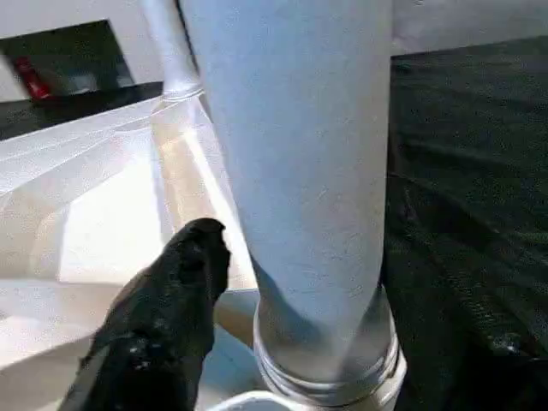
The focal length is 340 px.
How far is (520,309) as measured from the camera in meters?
0.17

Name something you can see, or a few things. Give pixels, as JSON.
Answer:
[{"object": "corner socket", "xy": [324, 376]}]

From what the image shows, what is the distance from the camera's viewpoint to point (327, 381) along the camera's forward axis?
93 mm
